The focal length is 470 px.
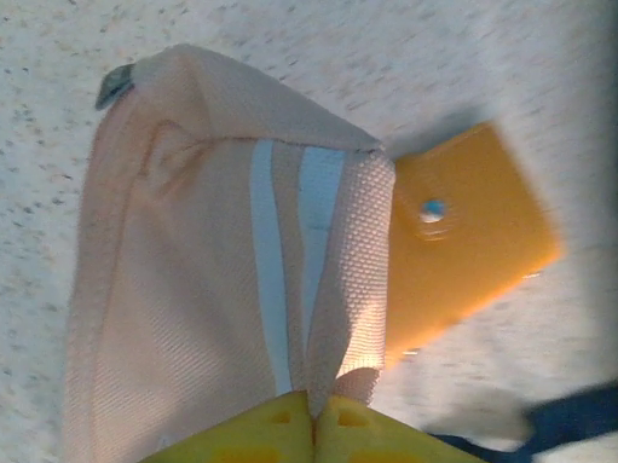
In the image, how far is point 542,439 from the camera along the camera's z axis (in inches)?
9.61

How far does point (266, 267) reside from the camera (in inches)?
4.71

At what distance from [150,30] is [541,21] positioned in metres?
0.198

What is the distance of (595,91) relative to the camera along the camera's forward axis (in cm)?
25.5

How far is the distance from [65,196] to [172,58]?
0.097 m

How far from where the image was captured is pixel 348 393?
0.311 feet

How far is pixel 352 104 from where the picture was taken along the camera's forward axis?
0.230 metres

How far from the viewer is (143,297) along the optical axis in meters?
0.163

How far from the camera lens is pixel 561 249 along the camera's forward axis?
0.739 ft

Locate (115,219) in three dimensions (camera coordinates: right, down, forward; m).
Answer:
(-0.074, -0.005, 0.180)

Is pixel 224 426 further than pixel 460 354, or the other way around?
pixel 460 354

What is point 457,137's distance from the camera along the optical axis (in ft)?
0.733

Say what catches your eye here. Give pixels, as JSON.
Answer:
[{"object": "pencil case", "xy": [189, 323]}]

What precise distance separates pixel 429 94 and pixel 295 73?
0.068 metres

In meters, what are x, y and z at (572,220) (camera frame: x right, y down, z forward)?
(0.141, -0.006, 0.250)

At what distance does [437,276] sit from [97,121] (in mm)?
167

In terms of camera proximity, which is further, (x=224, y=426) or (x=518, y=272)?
(x=518, y=272)

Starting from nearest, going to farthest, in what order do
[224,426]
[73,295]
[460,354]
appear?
[224,426]
[73,295]
[460,354]
